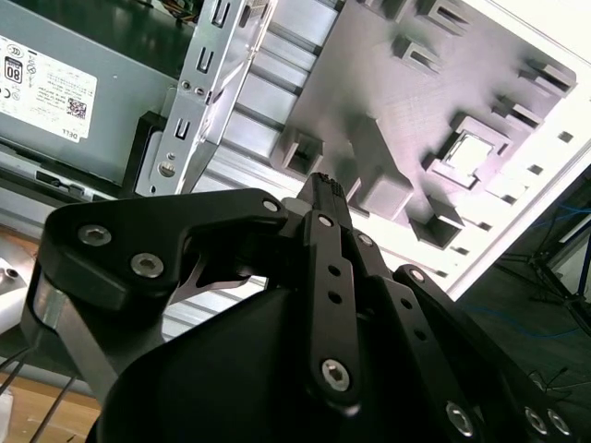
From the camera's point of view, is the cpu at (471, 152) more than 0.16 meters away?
Yes
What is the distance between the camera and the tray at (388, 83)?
Around 0.335 meters.
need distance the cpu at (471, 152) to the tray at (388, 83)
Roughly 0.106 meters in a straight line.
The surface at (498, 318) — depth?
Maybe 1.625 meters.
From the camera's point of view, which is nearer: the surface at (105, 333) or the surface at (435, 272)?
The surface at (105, 333) is nearer the lens.
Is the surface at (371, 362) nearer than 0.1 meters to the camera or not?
Yes
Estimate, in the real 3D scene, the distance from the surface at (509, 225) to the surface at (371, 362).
They're about 0.409 meters apart.
